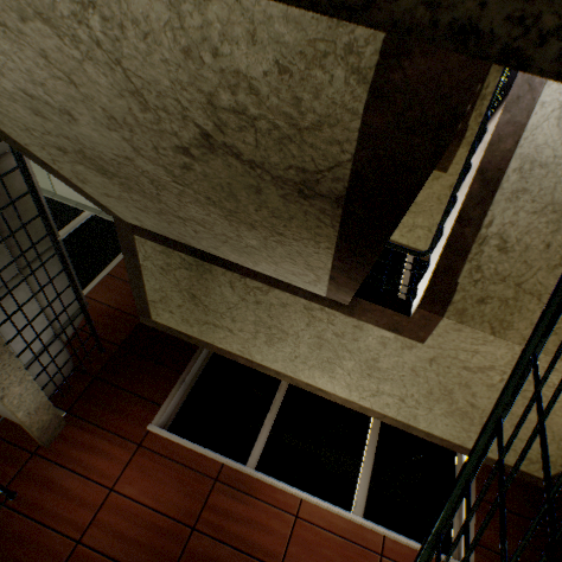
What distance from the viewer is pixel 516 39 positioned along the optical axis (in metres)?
0.48

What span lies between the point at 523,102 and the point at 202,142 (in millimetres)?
2816

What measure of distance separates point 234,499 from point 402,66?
4.73 m

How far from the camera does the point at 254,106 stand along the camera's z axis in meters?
1.09

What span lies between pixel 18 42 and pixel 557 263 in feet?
12.4

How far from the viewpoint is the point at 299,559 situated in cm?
415

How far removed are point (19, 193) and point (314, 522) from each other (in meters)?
4.46

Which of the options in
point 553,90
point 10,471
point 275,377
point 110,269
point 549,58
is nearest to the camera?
point 549,58

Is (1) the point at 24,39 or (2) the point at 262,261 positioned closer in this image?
(1) the point at 24,39

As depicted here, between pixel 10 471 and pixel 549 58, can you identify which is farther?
pixel 10 471

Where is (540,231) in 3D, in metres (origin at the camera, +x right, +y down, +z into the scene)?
(2.19, -0.42, 3.08)

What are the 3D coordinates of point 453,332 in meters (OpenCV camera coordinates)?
(1.63, 0.48, 3.52)

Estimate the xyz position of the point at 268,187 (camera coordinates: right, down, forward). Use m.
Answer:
(-0.05, -0.41, 1.64)

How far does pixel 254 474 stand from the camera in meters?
4.55

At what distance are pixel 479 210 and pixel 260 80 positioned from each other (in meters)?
2.82

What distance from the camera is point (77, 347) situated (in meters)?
5.39

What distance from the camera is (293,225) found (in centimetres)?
200

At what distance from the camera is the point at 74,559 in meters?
3.98

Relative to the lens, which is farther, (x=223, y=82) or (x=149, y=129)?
(x=149, y=129)

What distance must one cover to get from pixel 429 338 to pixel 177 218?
261 cm

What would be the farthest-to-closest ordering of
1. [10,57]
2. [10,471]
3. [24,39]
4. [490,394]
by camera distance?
[10,471] > [490,394] > [10,57] > [24,39]

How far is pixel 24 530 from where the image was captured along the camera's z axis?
408cm

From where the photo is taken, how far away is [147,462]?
15.0ft
